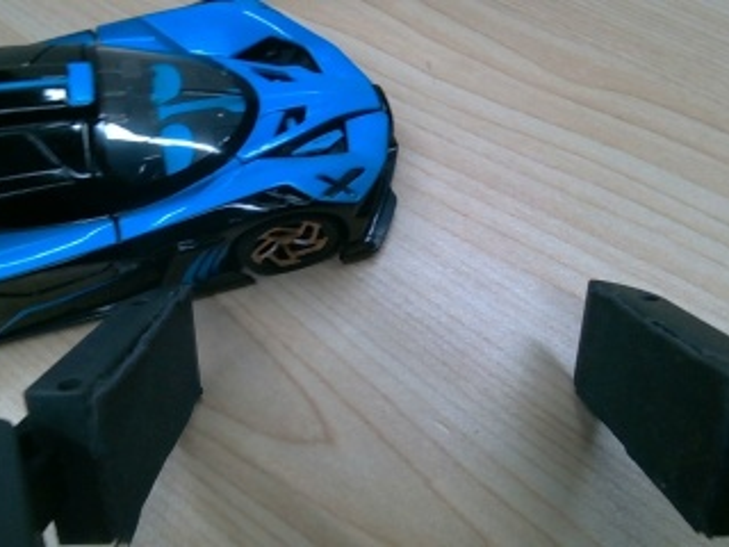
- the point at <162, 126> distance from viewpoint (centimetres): 9.6
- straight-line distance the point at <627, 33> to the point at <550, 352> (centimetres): 11.1
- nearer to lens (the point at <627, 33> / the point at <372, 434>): point at <372, 434>
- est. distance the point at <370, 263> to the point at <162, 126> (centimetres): 5.3
